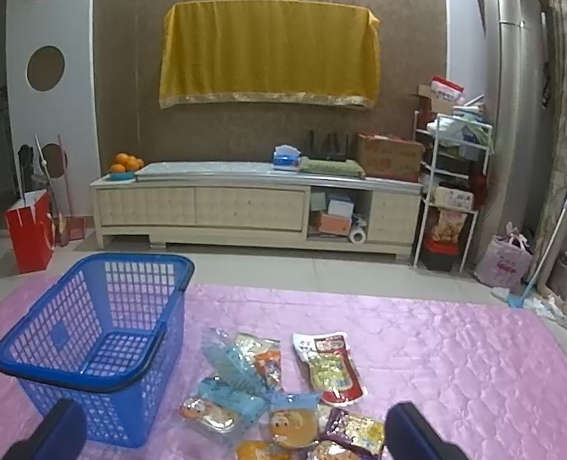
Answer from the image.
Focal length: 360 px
Measured point to point, the spot at pixel (133, 226) and the pink-covered table seen at (439, 371) are 165 centimeters apart.
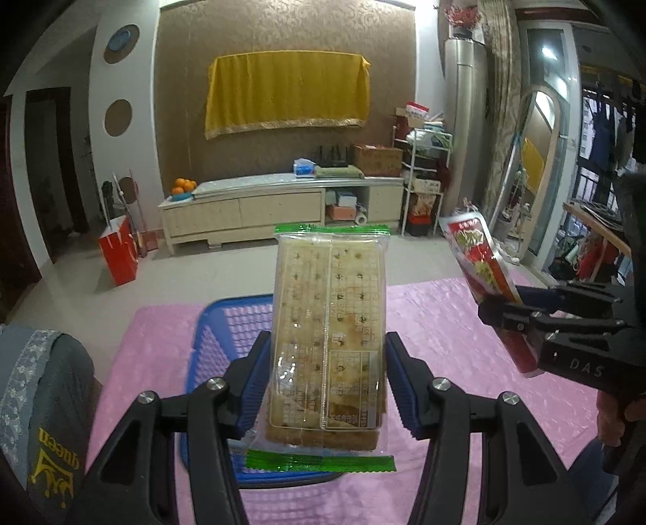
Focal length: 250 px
Measured point to point, the red bag seen at (119, 255) and the spot at pixel (306, 372) are 161 centimeters apart.
